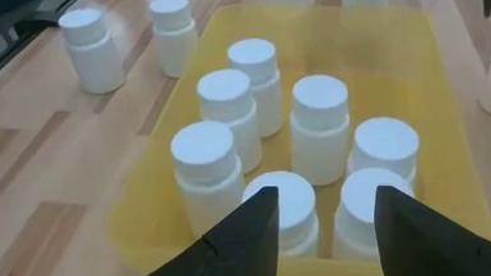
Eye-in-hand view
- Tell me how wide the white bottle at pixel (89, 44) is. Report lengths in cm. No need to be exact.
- Roughly 4 centimeters.
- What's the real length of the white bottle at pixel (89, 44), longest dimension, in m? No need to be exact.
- About 0.08 meters, I think.
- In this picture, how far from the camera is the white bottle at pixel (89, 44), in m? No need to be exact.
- It's about 0.37 meters away.
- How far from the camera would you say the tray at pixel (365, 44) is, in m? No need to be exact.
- About 0.39 meters.
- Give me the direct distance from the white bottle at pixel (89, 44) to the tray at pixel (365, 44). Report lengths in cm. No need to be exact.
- I get 25 centimeters.
